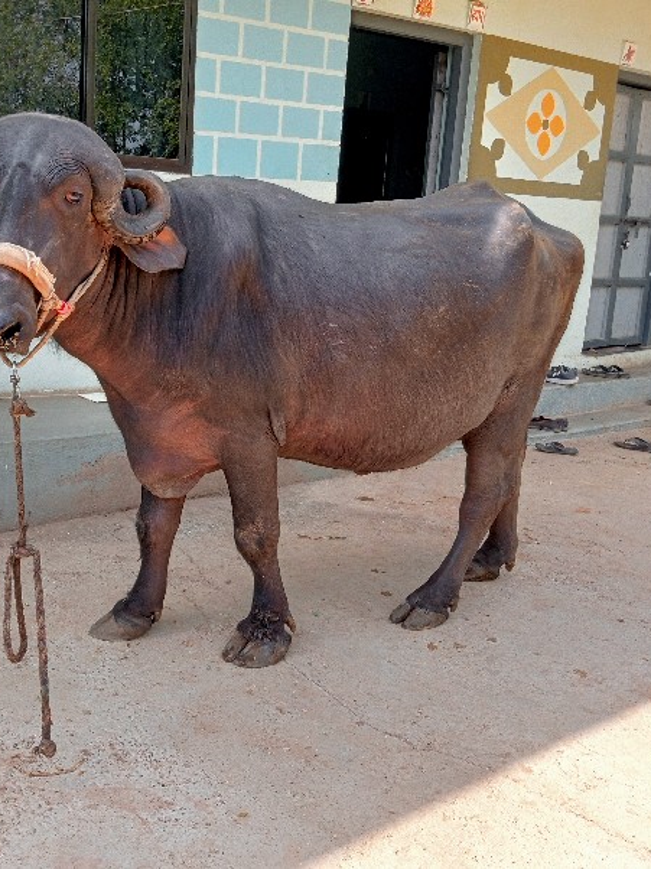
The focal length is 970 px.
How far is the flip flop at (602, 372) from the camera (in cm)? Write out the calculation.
Edges: (581, 371), (625, 371)
True span ≈ 33.7 cm
Span in the image = 625 - 581 = 44 px
Depth = focal length × true span / span in the image = 970 × 33.7 / 44 = 742.9 cm
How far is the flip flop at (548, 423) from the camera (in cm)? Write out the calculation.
Edges: (529, 422), (568, 426)
True span ≈ 25.2 cm
Span in the image = √((568 - 529)² + (426 - 422)²) = 39 px
Depth = focal length × true span / span in the image = 970 × 25.2 / 39 = 626.8 cm
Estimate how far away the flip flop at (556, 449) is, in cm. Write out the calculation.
Edges: (534, 445), (578, 450)
True span ≈ 27.1 cm
Span in the image = √((578 - 534)² + (450 - 445)²) = 44 px
Depth = focal length × true span / span in the image = 970 × 27.1 / 44 = 597.4 cm
